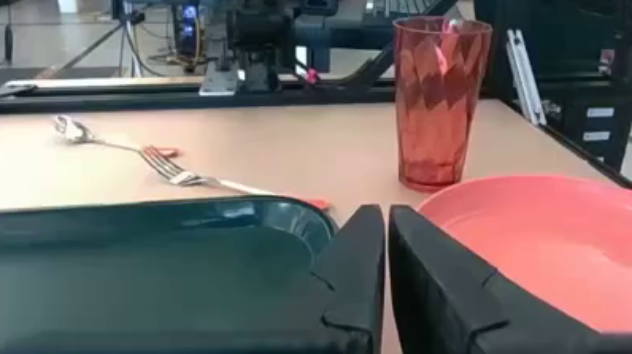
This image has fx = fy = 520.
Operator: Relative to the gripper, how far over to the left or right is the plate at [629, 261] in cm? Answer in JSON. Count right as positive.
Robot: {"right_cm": 21.4}
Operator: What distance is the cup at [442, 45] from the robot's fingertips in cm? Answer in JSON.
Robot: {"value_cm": 35.4}
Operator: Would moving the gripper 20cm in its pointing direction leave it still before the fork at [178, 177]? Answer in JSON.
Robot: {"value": true}
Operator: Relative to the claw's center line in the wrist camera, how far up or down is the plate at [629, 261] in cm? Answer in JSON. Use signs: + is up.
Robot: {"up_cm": -17.1}
